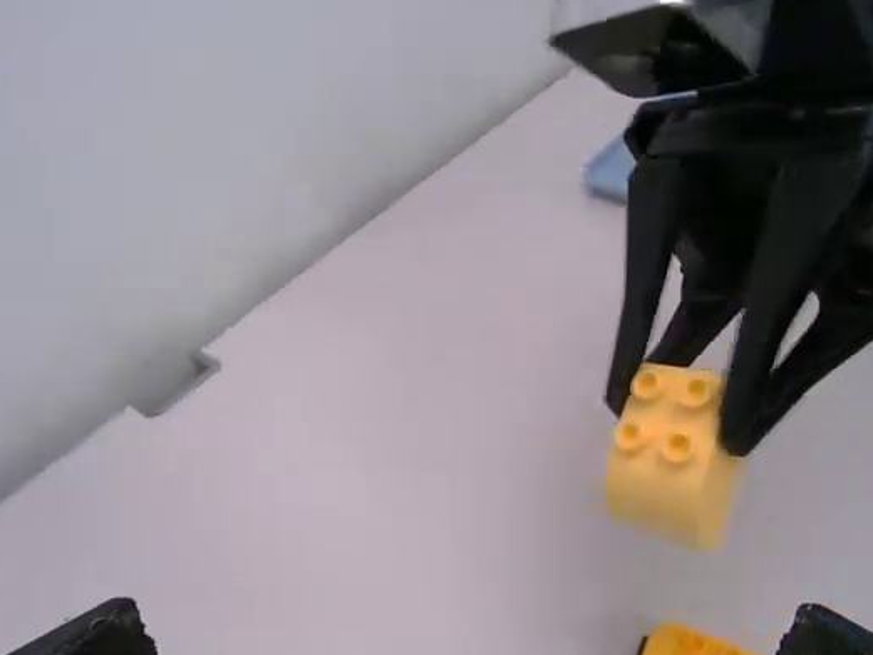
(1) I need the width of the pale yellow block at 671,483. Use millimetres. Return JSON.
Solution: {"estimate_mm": 36}
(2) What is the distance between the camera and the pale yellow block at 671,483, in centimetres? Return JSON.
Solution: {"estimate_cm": 17.5}
